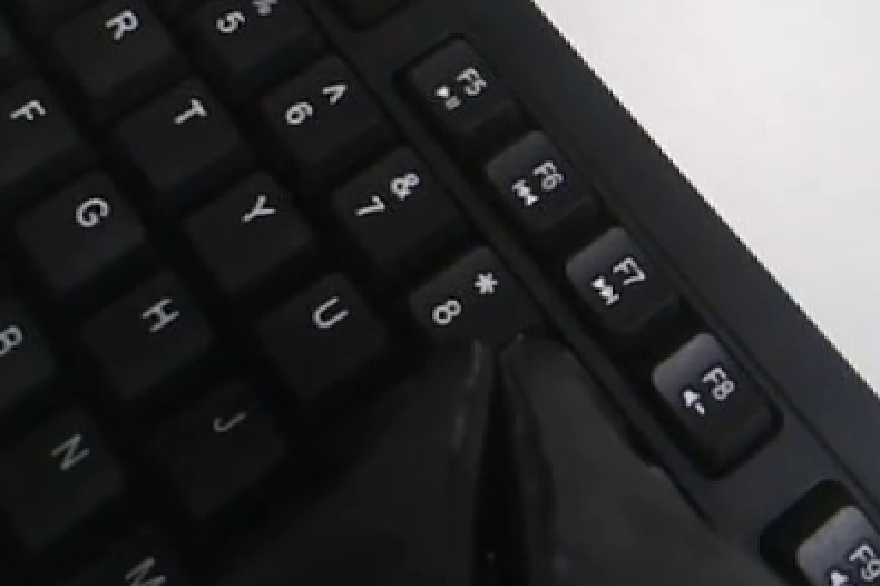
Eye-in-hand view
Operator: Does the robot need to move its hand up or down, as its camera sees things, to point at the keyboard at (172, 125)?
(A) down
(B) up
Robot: B
